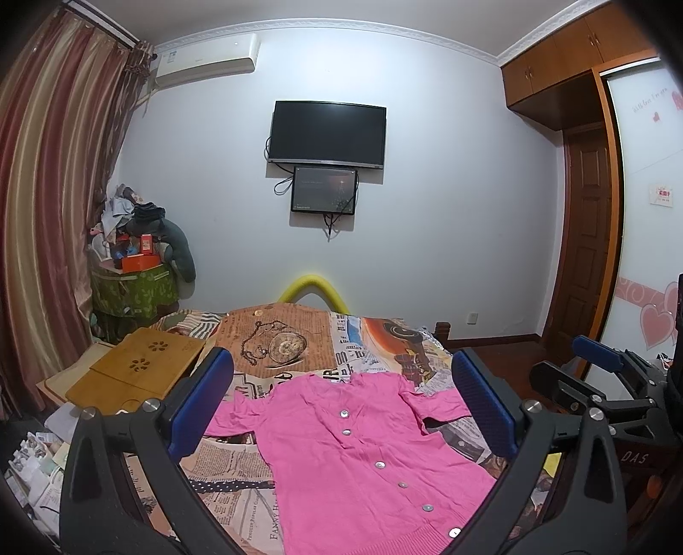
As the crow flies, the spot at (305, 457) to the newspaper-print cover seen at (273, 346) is 20.0 inches.
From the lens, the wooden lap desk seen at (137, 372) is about 22.9 inches away.
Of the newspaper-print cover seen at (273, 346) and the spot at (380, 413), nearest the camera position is the spot at (380, 413).
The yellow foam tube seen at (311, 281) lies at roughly 67.6 inches from the camera.
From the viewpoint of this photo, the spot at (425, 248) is 68.8 inches away.
